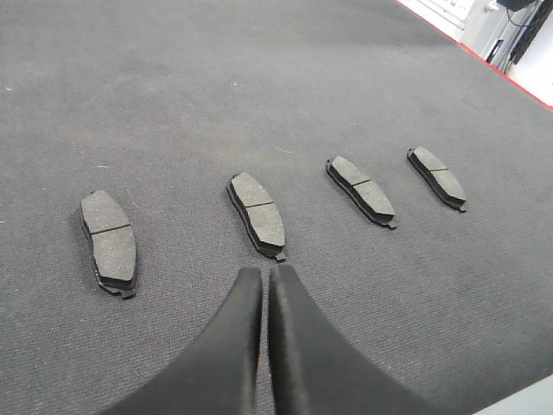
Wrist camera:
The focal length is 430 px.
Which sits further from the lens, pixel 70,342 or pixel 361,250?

pixel 361,250

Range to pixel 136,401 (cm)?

6

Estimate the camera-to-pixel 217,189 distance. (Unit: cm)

44

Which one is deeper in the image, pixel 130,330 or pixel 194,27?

pixel 194,27

